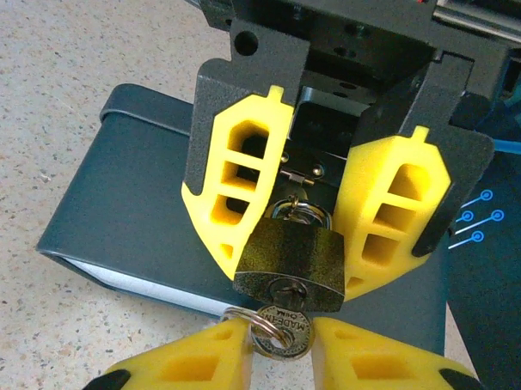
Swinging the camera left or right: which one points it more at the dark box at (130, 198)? Left.
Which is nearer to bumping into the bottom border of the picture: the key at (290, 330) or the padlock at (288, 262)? The key.
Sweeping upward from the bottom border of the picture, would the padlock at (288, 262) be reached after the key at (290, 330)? Yes.
